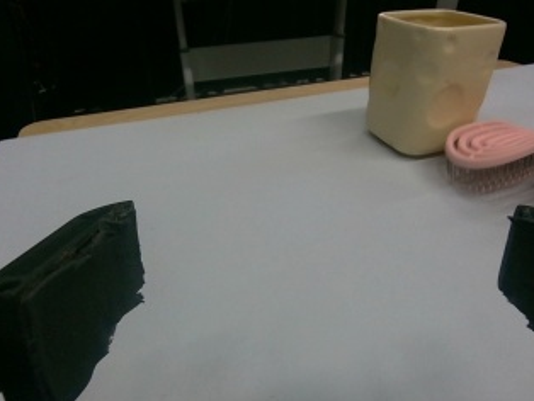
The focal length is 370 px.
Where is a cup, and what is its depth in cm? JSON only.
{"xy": [437, 46], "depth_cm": 27.6}
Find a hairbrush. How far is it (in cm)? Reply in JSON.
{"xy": [499, 152], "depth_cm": 28.2}
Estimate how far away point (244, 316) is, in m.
0.20
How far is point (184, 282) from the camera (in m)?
0.22
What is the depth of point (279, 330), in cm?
19.0
